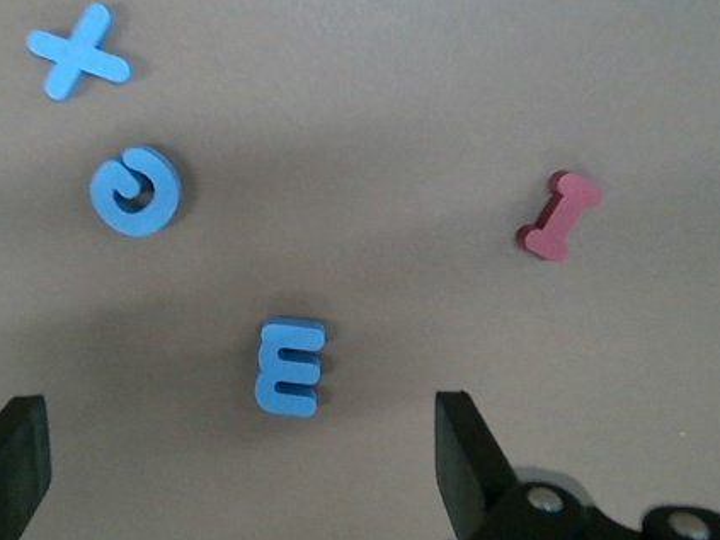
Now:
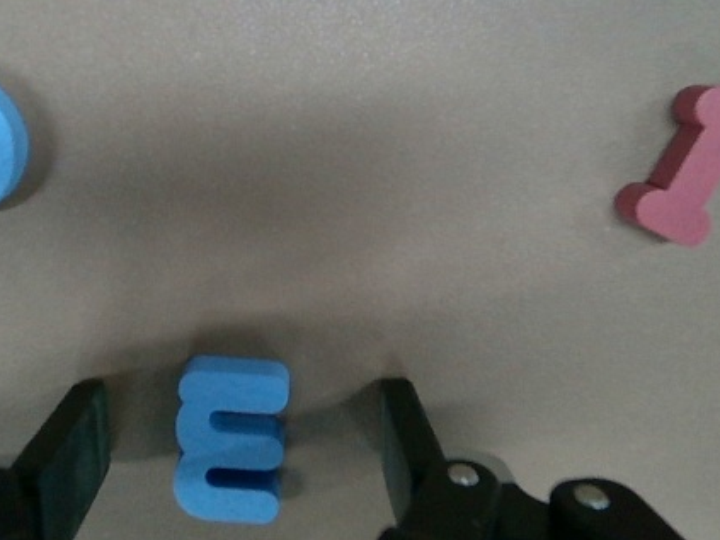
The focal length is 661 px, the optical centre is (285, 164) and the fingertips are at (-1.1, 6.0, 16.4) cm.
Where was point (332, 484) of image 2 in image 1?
[348, 396]
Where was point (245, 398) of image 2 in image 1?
[298, 341]
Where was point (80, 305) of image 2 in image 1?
[205, 283]
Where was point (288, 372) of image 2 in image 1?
[323, 326]
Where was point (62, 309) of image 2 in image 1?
[195, 283]
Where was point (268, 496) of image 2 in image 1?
[310, 401]
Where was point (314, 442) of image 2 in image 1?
[337, 370]
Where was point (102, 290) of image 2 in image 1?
[217, 274]
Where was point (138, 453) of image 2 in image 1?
[233, 371]
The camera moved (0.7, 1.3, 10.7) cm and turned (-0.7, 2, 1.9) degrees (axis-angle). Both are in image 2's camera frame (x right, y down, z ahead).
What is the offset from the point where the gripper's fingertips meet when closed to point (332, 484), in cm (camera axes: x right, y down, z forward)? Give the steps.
In image 1: (348, 396)
Lens distortion: small
Corrected for the turn = (348, 396) rotated by (0.7, -2, -1.9) degrees = (332, 384)
Parallax in y = 384 - 484 = -100 px
Pixels from centre = 384 - 164 = 220 px
Depth = (focal length * move down - pixels from centre * move ahead) / parallax = (661 * 1.3 - 220 * 10.7) / (-100) = (859.3 - 2354) / (-100) = -1494.7 / (-100) = 14.9 cm
Right of the camera = (x - centre x) * depth / focal length = (332 - 285) * 14.9 / 661 = 1.1 cm
Down from the camera = (y - centre y) * depth / focal length = (484 - 164) * 14.9 / 661 = 7.2 cm
Offset = (right, down, depth) - fingertips = (1.1, 7.2, 14.9) - (-1.1, 6.0, 16.4) = (2.2, 1.2, -1.5) cm
If I closed now, would that point be between the fingertips? maybe
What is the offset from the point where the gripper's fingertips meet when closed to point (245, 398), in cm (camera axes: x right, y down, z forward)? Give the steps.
In image 1: (298, 341)
Lens distortion: small
Corrected for the turn = (298, 341) rotated by (0.7, -2, -1.9) degrees = (281, 332)
Parallax in y = 332 - 398 = -66 px
Pixels from centre = 332 - 164 = 168 px
Depth = (focal length * move down - pixels from centre * move ahead) / parallax = (661 * 1.3 - 168 * 10.7) / (-66) = (859.3 - 1797.6) / (-66) = -938.3 / (-66) = 14.2 cm
Right of the camera = (x - centre x) * depth / focal length = (245 - 285) * 14.2 / 661 = -0.9 cm
Down from the camera = (y - centre y) * depth / focal length = (398 - 164) * 14.2 / 661 = 5.0 cm
Offset = (right, down, depth) - fingertips = (-0.9, 5.0, 14.2) - (-1.1, 6.0, 16.4) = (0.2, -1.0, -2.2) cm
If I closed now, would that point be between the fingertips? maybe
